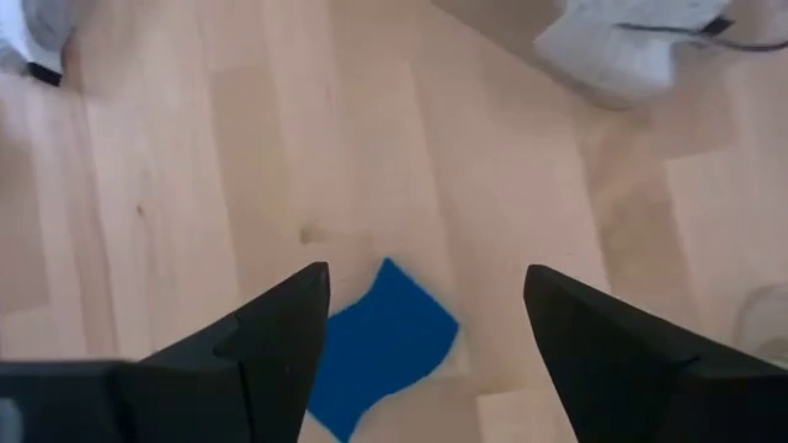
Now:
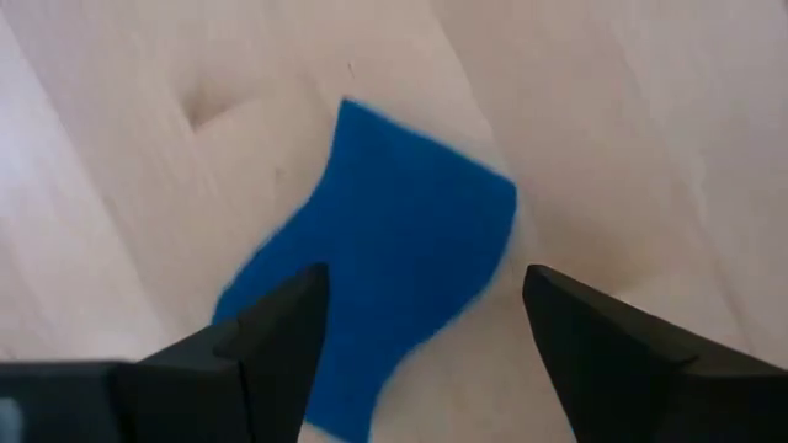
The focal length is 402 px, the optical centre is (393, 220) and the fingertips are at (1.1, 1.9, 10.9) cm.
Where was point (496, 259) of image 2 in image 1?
[441, 359]
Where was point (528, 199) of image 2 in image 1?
[465, 333]
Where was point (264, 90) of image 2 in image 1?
[345, 238]
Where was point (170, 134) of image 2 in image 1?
[289, 242]
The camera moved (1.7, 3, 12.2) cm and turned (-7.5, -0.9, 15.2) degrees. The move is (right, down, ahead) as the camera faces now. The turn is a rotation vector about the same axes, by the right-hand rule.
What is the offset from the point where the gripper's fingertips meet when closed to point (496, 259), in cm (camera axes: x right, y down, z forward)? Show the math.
In image 1: (441, 359)
Lens distortion: small, but there's too little parallax to triangulate reliably
Depth ≈ 13.2 cm
Right of the camera = (x − centre x) × depth ÷ focal length = (496 − 393) × 13.2 ÷ 402 = 3.4 cm
Down from the camera = (y − centre y) × depth ÷ focal length = (259 − 220) × 13.2 ÷ 402 = 1.3 cm
Offset = (right, down, depth) − fingertips = (3.4, 1.3, 13.2) − (1.1, 1.9, 10.9) = (2.3, -0.6, 2.3) cm
Would the fingertips close on that exact spot? no
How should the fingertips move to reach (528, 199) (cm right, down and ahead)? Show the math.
In image 1: (465, 333)
Lens distortion: small
Without the rotation = (465, 333) rotated by (7.5, 0.9, -15.2) degrees = (489, 256)
Parallax in y = 256 − 199 = 57 px
Pixels from centre = 256 − 220 = 36 px
Depth = (focal length × move down − pixels from centre × move ahead) ÷ parallax = (402 × 3 − 36 × 12.2) ÷ 57 = (1206 − 439.2) ÷ 57 = 766.8 ÷ 57 = 13.5 cm
Right of the camera = (x − centre x) × depth ÷ focal length = (528 − 393) × 13.5 ÷ 402 = 4.5 cm
Down from the camera = (y − centre y) × depth ÷ focal length = (199 − 220) × 13.5 ÷ 402 = -0.7 cm
Offset = (right, down, depth) − fingertips = (4.5, -0.7, 13.5) − (1.1, 1.9, 10.9) = (3.4, -2.6, 2.6) cm
Would the fingertips close on that exact spot? no
